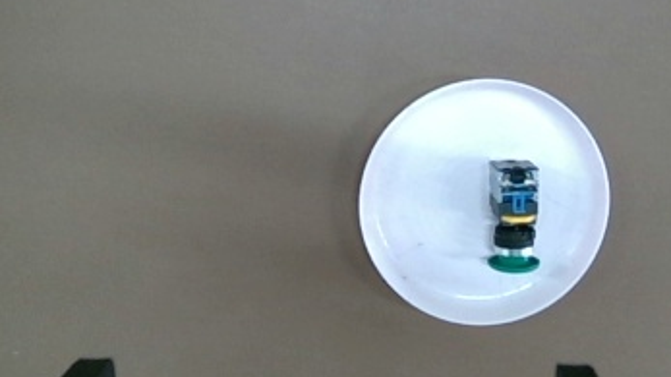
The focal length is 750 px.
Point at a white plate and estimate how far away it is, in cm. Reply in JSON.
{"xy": [428, 223], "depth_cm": 55.8}
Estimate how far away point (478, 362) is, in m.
0.58
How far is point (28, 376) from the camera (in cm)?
55.9
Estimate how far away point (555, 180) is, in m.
0.56
